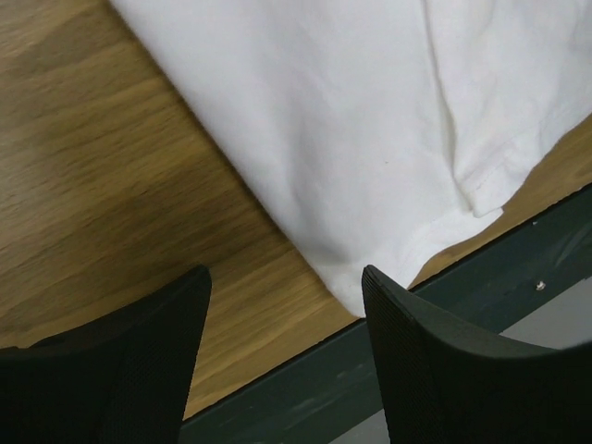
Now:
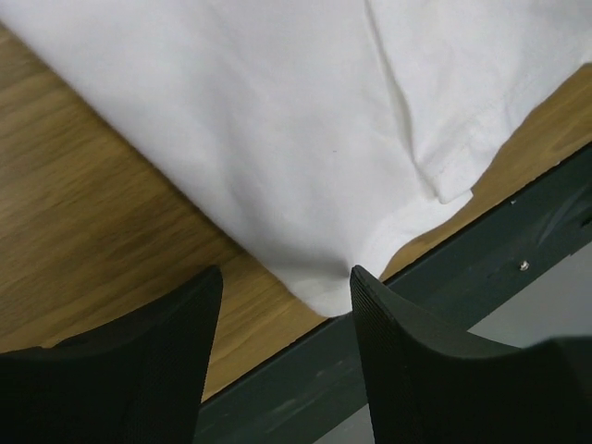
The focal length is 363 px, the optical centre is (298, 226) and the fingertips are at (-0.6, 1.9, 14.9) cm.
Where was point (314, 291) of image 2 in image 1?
[350, 291]
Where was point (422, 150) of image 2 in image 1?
[462, 167]
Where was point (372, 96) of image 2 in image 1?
[423, 114]
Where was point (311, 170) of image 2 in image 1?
[364, 178]
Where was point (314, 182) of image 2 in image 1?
[365, 189]
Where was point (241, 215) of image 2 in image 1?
[299, 215]
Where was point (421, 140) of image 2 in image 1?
[462, 157]
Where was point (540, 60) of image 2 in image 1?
[573, 92]
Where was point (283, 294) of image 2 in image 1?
[321, 293]
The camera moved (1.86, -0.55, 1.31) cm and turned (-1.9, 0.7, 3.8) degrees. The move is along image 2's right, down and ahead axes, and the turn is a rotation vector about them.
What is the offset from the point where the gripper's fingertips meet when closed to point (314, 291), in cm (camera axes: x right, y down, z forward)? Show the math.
Match in image 1: (350, 291)
Lens distortion: small
Corrected for the turn = (350, 291) rotated by (1.9, -0.7, -3.8) degrees = (349, 275)
Parallax in x = 349 - 314 = 35 px
Pixels from centre = 349 - 298 = 51 px
Depth = (focal length · move right - pixels from centre · move ahead) / parallax = (363 · 1.86 - 51 · 1.31) / 35 = (675.18 - 66.81) / 35 = 608.37 / 35 = 17.4 cm
Right of the camera = (x - centre x) · depth / focal length = (314 - 298) · 17.4 / 363 = 0.8 cm
Down from the camera = (y - centre y) · depth / focal length = (291 - 226) · 17.4 / 363 = 3.1 cm
From the fingertips = (right, down, depth) - fingertips = (0.8, 3.1, 17.4) - (-0.6, 1.9, 14.9) = (1.4, 1.2, 2.5) cm
Between the fingers? no
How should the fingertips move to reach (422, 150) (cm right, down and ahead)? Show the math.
Match in image 1: (462, 167)
Lens distortion: small
Corrected for the turn = (462, 167) rotated by (1.9, -0.7, -3.8) degrees = (453, 144)
Parallax in x = 453 - 422 = 31 px
Pixels from centre = 453 - 298 = 155 px
Depth = (focal length · move right - pixels from centre · move ahead) / parallax = (363 · 1.86 - 155 · 1.31) / 31 = (675.18 - 203.05) / 31 = 472.13 / 31 = 15.2 cm
Right of the camera = (x - centre x) · depth / focal length = (422 - 298) · 15.2 / 363 = 5.2 cm
Down from the camera = (y - centre y) · depth / focal length = (150 - 226) · 15.2 / 363 = -3.2 cm
From the fingertips = (right, down, depth) - fingertips = (5.2, -3.2, 15.2) - (-0.6, 1.9, 14.9) = (5.8, -5.1, 0.3) cm
Between the fingers? no
